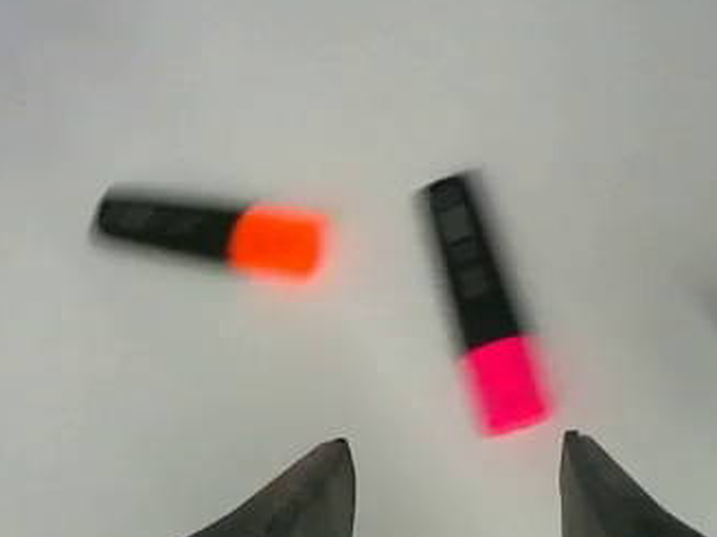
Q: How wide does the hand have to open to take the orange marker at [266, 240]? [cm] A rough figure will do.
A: 2 cm
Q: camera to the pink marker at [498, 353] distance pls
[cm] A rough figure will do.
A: 31 cm
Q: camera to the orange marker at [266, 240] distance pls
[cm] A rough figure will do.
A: 34 cm
